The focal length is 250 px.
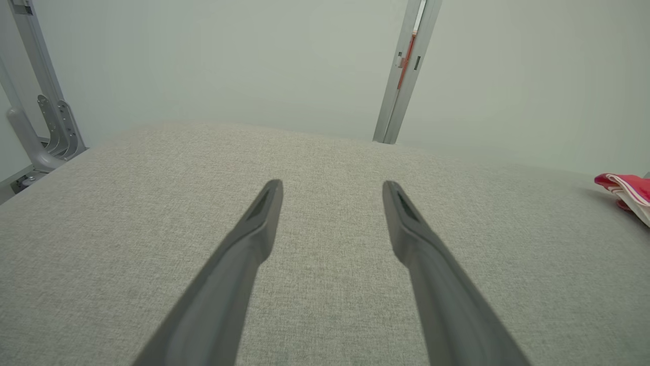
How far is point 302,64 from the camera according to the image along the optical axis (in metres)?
0.669

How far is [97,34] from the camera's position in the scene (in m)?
0.626

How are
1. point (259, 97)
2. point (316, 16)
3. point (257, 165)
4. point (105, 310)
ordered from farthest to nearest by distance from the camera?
point (259, 97) → point (316, 16) → point (257, 165) → point (105, 310)

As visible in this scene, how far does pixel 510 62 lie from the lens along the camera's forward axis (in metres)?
0.651

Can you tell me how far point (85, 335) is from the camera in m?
0.152

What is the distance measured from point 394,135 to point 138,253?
28.00 inches

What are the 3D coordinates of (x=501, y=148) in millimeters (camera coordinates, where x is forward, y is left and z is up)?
(786, -571, 84)

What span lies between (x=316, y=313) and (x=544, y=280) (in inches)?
8.94

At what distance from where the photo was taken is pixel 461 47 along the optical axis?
637mm

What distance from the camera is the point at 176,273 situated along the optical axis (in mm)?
194

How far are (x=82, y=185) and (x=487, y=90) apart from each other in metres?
0.886

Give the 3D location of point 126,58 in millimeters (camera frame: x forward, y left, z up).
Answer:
(662, 550, 322)

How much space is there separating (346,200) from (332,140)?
181 mm

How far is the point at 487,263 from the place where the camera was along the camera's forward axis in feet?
0.795

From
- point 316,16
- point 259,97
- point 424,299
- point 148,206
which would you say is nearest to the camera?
point 424,299

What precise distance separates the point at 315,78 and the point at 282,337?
64.3 cm

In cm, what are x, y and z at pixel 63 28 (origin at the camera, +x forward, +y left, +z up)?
(61.6, 70.4, 39.5)

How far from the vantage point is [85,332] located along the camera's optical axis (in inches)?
6.05

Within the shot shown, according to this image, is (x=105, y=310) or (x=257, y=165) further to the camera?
(x=257, y=165)

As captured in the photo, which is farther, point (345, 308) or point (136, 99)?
point (136, 99)

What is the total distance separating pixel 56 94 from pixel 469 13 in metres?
1.189

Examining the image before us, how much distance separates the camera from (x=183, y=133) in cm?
39.5

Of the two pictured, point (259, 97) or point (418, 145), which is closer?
point (259, 97)
